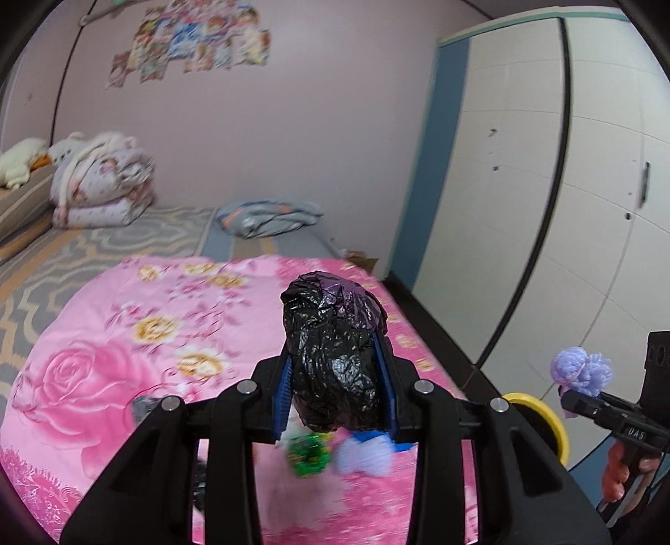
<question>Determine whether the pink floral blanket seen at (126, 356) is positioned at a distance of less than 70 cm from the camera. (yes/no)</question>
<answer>yes</answer>
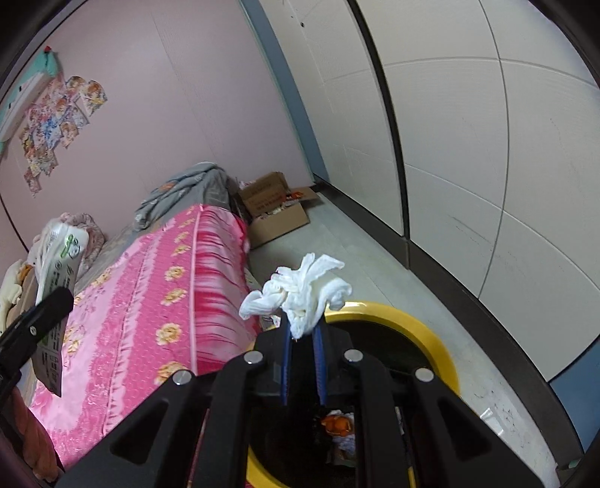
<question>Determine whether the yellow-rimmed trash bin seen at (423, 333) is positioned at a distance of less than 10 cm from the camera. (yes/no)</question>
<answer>no</answer>
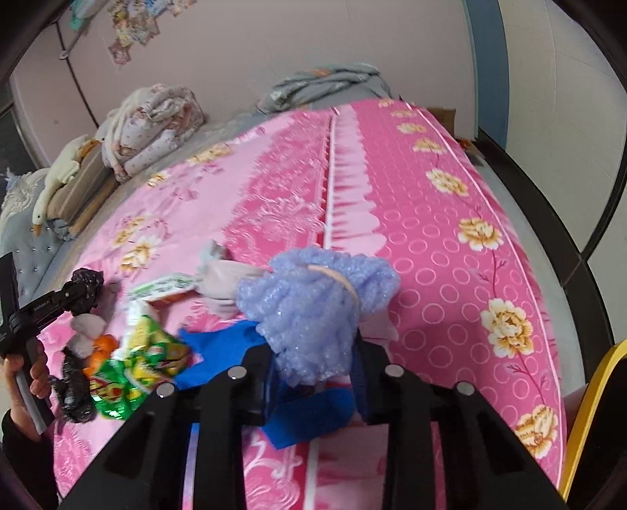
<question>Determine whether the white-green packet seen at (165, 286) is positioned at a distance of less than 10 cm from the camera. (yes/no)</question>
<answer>no</answer>
